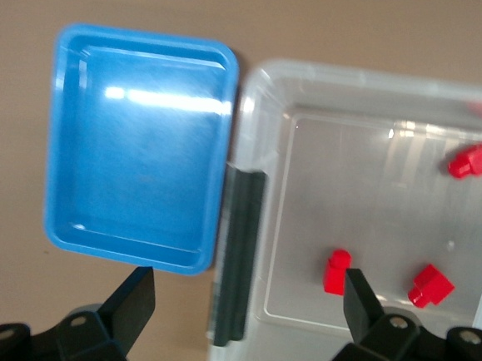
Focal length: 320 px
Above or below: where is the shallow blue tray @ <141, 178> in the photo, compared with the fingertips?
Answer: Above.
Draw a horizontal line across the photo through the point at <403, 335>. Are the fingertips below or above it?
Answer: Above.
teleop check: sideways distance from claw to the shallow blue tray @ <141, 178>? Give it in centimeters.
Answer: 18.4 centimeters to the left.
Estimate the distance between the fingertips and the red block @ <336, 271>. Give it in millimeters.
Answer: Roughly 303 millimeters.
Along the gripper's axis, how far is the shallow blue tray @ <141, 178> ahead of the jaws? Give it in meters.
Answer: Roughly 0.324 meters.
